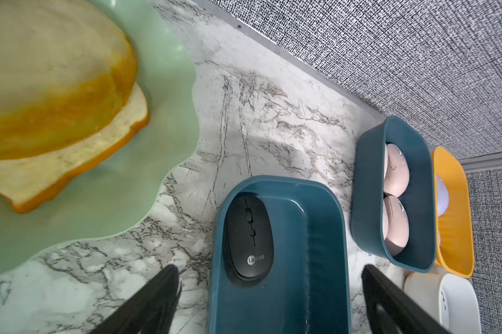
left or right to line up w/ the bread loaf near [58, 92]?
Left
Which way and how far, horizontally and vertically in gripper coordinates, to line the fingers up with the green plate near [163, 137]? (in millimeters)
Left by 102mm, up by 22mm
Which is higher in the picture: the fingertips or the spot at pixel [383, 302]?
The fingertips
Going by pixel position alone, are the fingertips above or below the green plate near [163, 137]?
Below
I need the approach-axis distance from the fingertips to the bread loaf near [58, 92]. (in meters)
0.066m
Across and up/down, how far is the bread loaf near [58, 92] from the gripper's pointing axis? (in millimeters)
Left by 131mm, up by 71mm
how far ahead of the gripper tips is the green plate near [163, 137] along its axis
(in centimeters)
12.2cm
